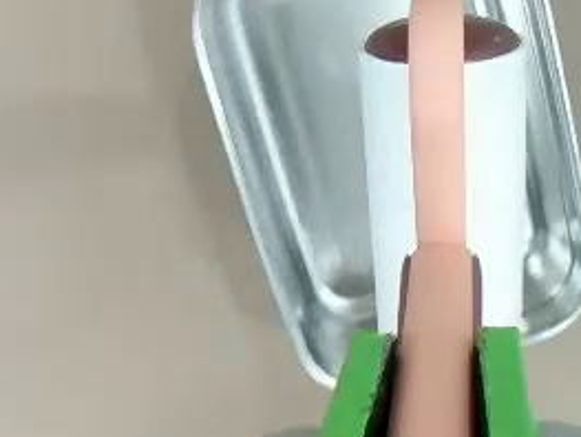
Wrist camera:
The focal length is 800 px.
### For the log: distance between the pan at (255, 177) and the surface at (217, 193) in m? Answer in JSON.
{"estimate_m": 0.055}

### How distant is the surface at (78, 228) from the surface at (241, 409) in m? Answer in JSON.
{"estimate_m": 0.119}

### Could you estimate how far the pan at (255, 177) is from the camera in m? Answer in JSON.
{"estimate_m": 0.303}

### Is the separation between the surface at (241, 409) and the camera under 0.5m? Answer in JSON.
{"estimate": true}

